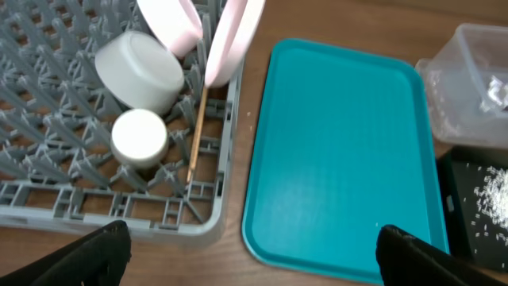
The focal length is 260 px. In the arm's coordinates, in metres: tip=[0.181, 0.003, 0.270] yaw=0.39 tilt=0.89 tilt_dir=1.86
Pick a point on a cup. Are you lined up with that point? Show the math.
Cup: at (140, 71)
Spot straight below the gripper: (227, 253)
Error right in the picture ≈ -0.118 m
Error up in the picture ≈ 0.196 m
Picture right, in the arm's axes = (cos(yaw), sin(yaw)) = (cos(0.39), sin(0.39)) = (0.925, 0.380)
Picture up, in the arm's axes = (-sin(yaw), cos(yaw)) = (-0.380, 0.925)
Move = error right × picture right + error up × picture up = -0.118 × (0.925, 0.380) + 0.196 × (-0.380, 0.925) = (-0.184, 0.136) m
New position = tip + move = (0.181, 0.003) + (-0.184, 0.136) = (-0.003, 0.139) m
Length of the move = √((-0.184)² + 0.136²) = 0.229 m
Lined up (within 0.02 m)? 0.229 ≥ 0.02, so no
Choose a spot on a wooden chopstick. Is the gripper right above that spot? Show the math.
Wooden chopstick: at (198, 130)
Spot straight below the gripper: (227, 253)
Error right in the picture ≈ -0.052 m
Error up in the picture ≈ 0.163 m
Picture right, in the arm's axes = (cos(yaw), sin(yaw)) = (cos(0.39), sin(0.39)) = (0.925, 0.380)
Picture up, in the arm's axes = (-sin(yaw), cos(yaw)) = (-0.380, 0.925)
Move = error right × picture right + error up × picture up = -0.052 × (0.925, 0.380) + 0.163 × (-0.380, 0.925) = (-0.110, 0.131) m
New position = tip + move = (0.181, 0.003) + (-0.110, 0.131) = (0.071, 0.134) m
Length of the move = √((-0.110)² + 0.131²) = 0.171 m
Lined up (within 0.02 m)? 0.171 ≥ 0.02, so no
